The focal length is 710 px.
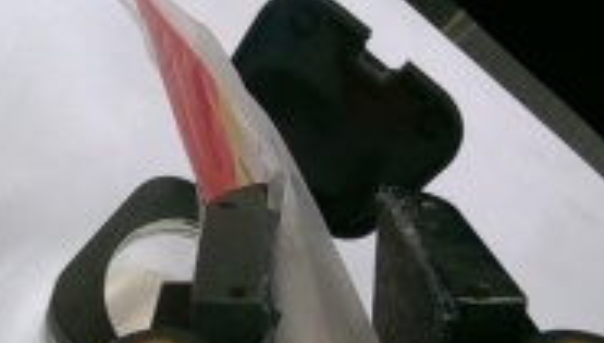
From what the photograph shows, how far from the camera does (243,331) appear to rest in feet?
0.257

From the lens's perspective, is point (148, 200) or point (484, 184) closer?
point (148, 200)

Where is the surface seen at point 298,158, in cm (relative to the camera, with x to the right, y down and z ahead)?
(-0.1, -0.4, 23.8)

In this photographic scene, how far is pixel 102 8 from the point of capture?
14.78 inches

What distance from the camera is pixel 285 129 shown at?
23.3cm

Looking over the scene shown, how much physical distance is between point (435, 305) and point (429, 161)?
140mm

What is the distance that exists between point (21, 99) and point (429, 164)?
20.5 centimetres

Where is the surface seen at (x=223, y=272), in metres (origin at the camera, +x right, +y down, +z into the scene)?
(-0.010, 0.012, 0.085)

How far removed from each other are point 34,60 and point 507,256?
10.89 inches

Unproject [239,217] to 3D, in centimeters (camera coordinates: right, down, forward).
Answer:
(-0.9, 0.7, 10.0)

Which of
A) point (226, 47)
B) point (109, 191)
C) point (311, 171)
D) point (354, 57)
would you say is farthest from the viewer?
point (226, 47)

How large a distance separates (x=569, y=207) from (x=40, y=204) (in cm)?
31.7

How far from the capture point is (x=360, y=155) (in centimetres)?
22.7

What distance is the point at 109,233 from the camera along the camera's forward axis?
0.746ft

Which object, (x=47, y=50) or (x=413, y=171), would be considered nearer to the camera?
(x=413, y=171)

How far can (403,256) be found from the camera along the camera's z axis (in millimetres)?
96

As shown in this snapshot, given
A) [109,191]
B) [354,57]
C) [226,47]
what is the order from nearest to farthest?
[354,57] < [109,191] < [226,47]

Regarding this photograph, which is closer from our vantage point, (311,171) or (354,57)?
(354,57)

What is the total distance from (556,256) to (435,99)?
257mm

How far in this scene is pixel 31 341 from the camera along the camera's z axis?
27.7 cm

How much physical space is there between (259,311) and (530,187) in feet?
1.297

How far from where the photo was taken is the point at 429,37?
0.477m

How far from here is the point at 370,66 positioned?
0.212 meters
